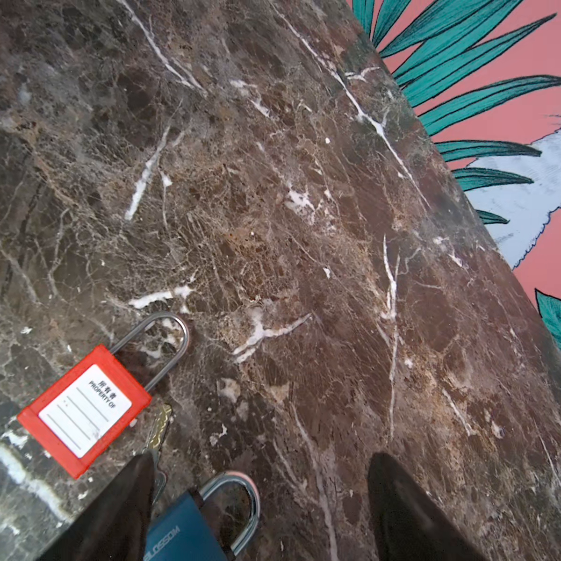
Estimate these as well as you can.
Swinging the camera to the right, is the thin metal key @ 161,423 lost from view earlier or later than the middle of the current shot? earlier
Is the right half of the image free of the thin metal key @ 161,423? yes
